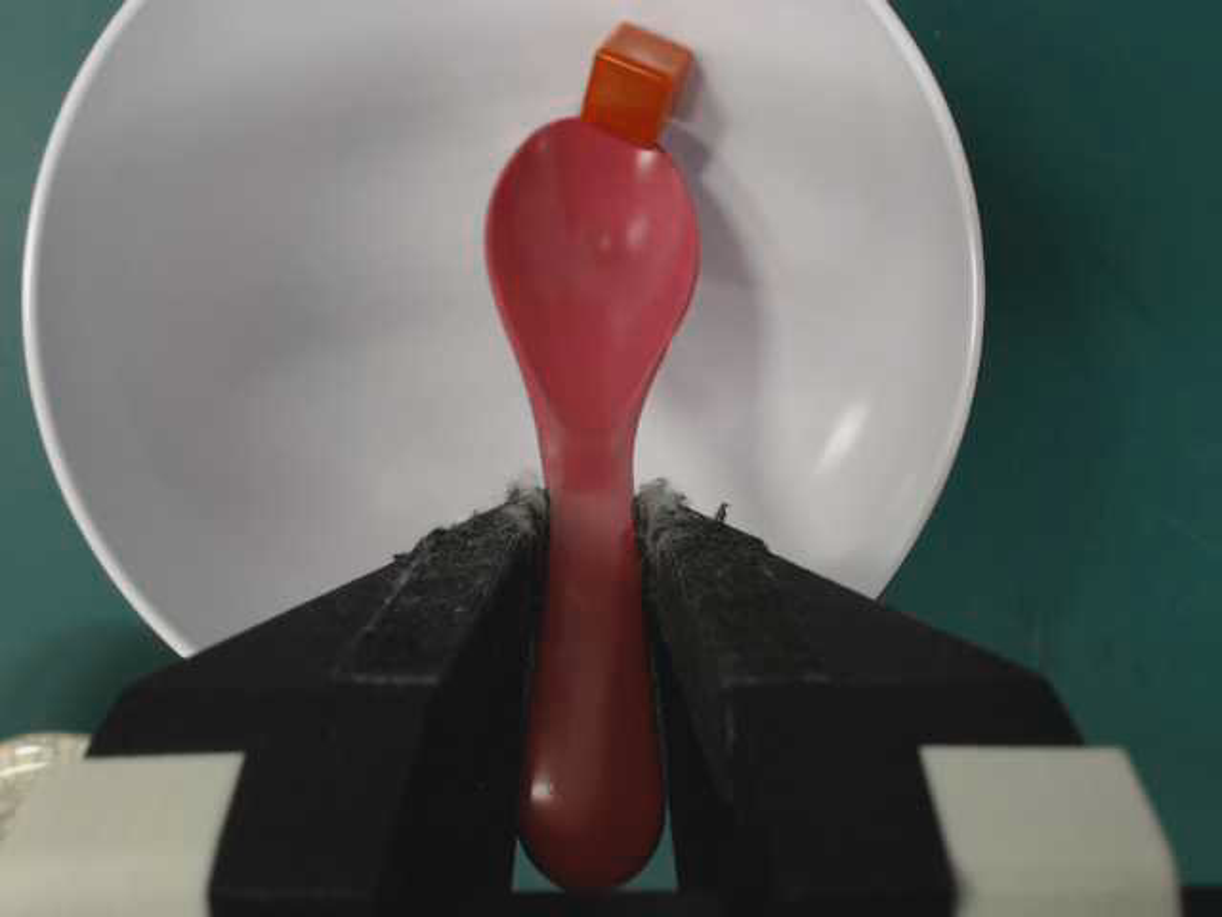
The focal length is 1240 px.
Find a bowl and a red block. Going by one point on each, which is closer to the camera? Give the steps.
Bowl: pixel (289, 344), depth ≈ 24.2 cm
Red block: pixel (640, 86), depth ≈ 21.4 cm
Comparison: 21.4 < 24.2
Answer: red block
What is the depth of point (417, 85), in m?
0.24
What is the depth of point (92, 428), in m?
0.21
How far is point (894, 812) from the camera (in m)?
0.08
